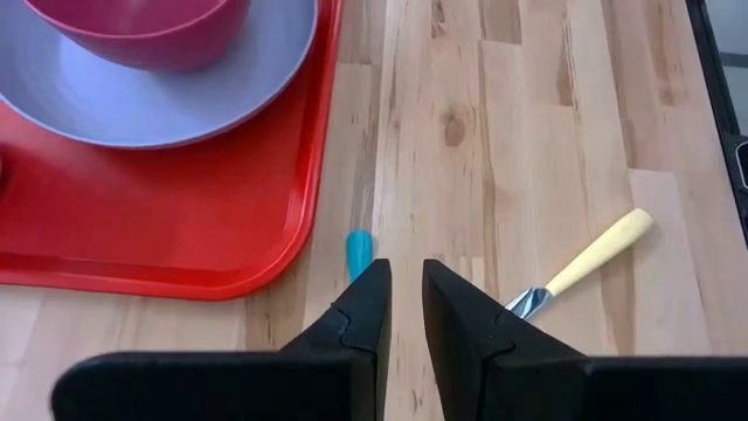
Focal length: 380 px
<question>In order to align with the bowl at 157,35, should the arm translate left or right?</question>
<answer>It's left for the bowl at 157,35.</answer>
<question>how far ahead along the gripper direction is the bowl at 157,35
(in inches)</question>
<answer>Close to 6 inches.</answer>
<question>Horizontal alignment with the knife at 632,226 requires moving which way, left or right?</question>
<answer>Easy: right.</answer>
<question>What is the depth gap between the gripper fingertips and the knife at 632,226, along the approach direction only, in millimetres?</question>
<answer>The knife at 632,226 is 178 millimetres ahead.</answer>
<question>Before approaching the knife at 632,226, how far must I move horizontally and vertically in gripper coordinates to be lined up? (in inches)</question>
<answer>You'd move 7 inches right and 2 inches down.</answer>
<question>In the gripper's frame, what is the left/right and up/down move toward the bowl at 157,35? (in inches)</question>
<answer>Move the gripper 6 inches left and 3 inches up.</answer>
